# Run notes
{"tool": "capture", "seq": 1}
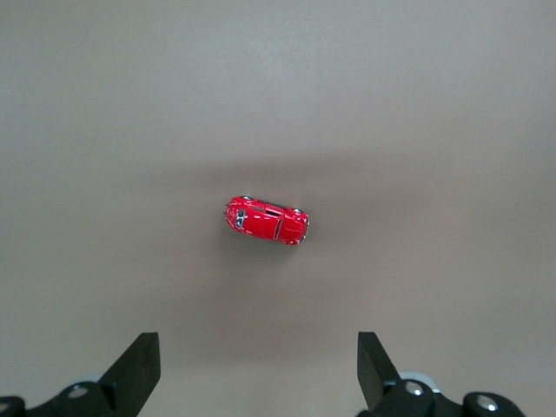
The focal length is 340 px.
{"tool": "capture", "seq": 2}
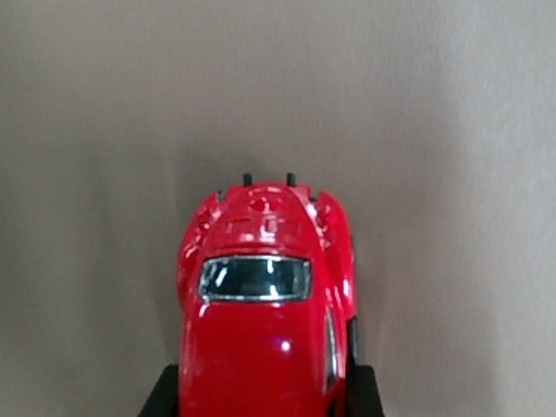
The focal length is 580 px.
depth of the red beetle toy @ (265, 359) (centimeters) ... 12.6
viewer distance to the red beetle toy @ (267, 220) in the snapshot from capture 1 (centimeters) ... 40.7
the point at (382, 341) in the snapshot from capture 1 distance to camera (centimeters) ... 51.1
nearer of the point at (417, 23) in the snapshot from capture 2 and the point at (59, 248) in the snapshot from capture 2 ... point at (417, 23) in the snapshot from capture 2
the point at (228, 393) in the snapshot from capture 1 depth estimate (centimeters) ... 53.2
